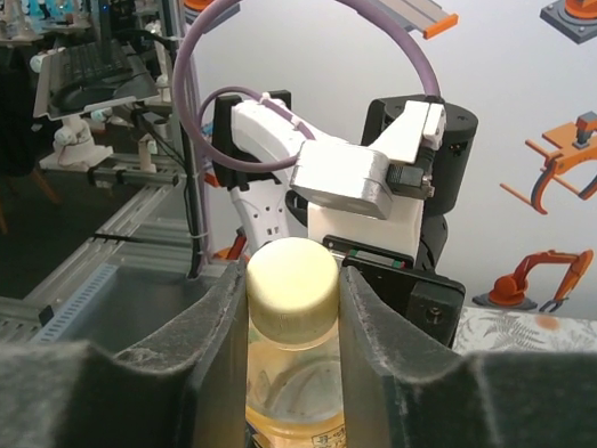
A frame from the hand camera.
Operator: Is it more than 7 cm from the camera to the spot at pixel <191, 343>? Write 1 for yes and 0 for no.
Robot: 1
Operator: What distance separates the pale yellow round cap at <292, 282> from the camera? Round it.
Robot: Around 13 cm.
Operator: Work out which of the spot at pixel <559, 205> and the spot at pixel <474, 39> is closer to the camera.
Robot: The spot at pixel <474, 39>.
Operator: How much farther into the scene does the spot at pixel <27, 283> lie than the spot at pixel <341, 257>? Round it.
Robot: Around 193 cm.
